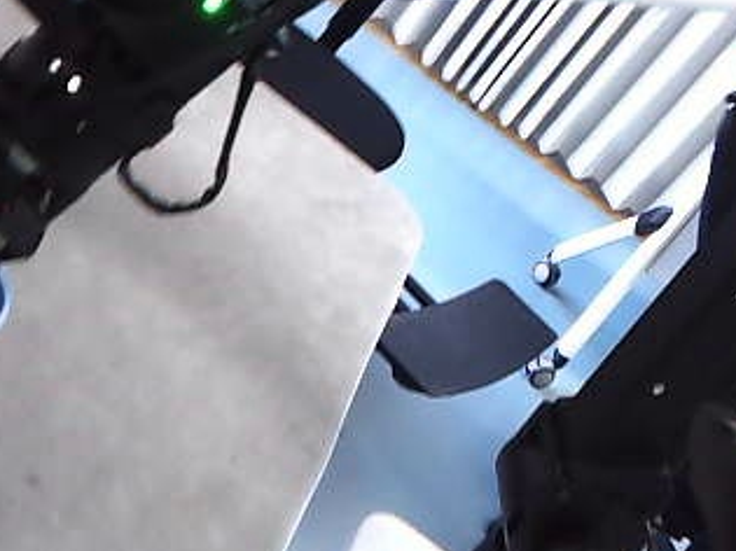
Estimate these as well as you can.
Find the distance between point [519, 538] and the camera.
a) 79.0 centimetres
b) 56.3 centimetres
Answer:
b) 56.3 centimetres
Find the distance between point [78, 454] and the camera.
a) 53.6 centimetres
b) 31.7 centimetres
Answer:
a) 53.6 centimetres
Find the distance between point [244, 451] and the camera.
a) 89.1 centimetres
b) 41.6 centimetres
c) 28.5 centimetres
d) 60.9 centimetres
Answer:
d) 60.9 centimetres
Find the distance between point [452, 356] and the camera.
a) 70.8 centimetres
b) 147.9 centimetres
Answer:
b) 147.9 centimetres
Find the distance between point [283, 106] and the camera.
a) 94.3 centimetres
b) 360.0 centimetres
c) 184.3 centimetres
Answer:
a) 94.3 centimetres
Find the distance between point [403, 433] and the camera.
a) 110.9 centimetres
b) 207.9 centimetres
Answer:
b) 207.9 centimetres
